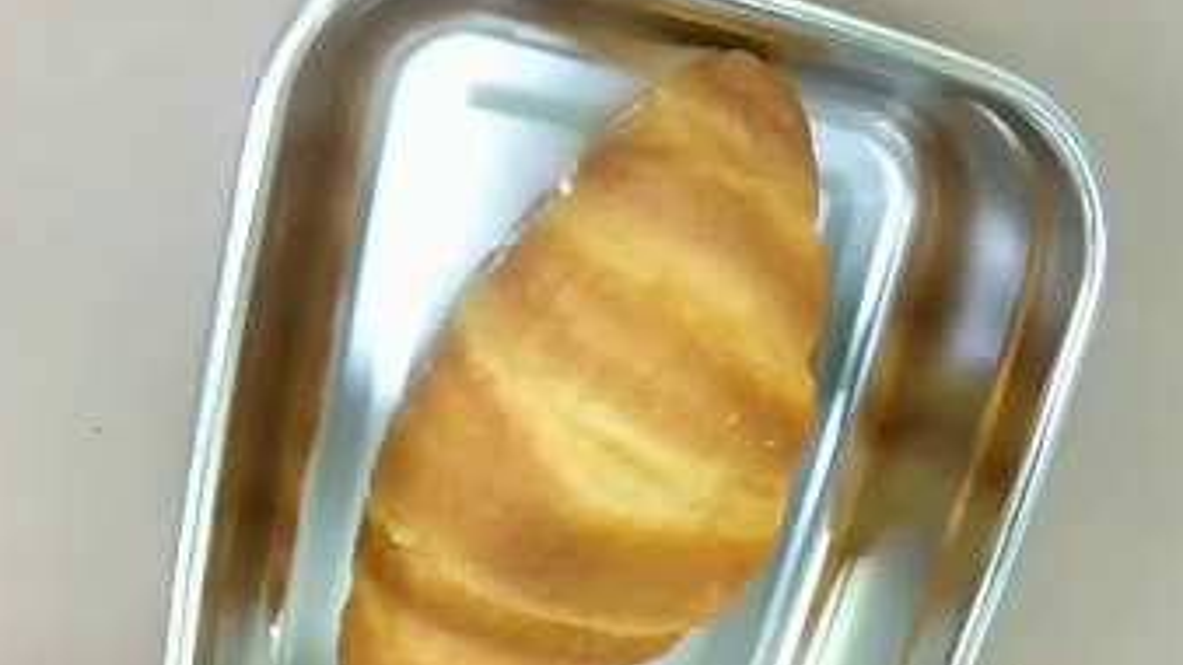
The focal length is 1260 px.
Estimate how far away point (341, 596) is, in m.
0.242
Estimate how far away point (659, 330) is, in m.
0.186
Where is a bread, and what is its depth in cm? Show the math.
Pixel: (596, 435)
Endpoints: (430, 348), (776, 533)
Span in the image = sqrt((776 - 430)^2 + (533 - 348)^2) = 392 px
Physical span: about 6.2 cm
Distance from the camera = focal length * physical span / span in the image = 1260 * 6.2 / 392 = 19.9 cm
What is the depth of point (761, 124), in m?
0.191
